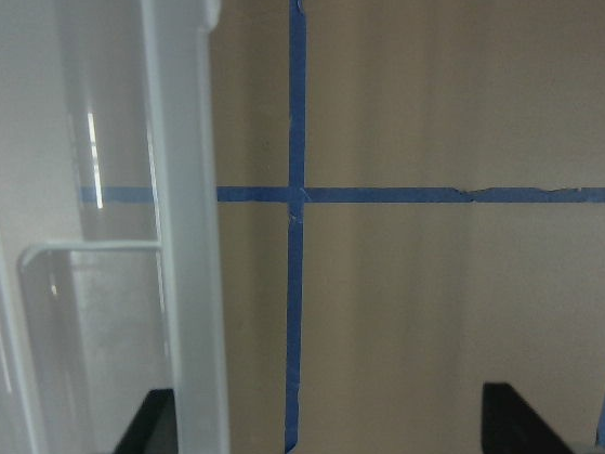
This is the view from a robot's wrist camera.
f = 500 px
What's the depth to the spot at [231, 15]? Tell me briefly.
29 cm from the camera.
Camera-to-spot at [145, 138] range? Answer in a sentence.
It's roughly 31 cm from the lens.
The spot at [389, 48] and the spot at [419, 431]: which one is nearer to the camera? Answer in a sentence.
The spot at [389, 48] is in front.
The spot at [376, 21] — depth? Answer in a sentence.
It's roughly 29 cm from the lens.
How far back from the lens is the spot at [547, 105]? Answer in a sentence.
The spot at [547, 105] sits about 32 cm away.
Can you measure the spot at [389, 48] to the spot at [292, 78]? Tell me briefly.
roughly 6 cm
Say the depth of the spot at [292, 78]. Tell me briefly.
30 cm or so.
